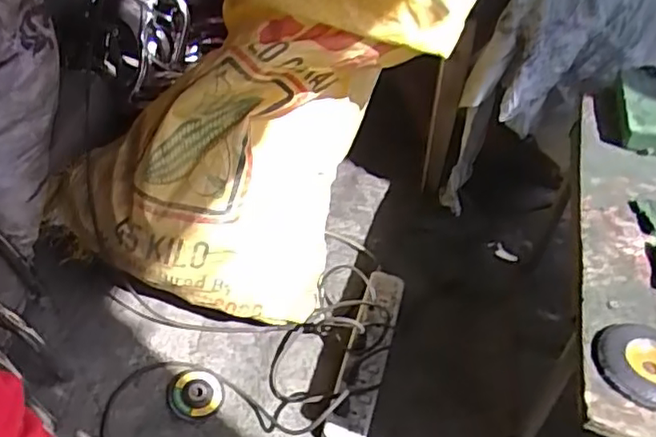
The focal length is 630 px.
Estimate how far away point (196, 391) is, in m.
0.990
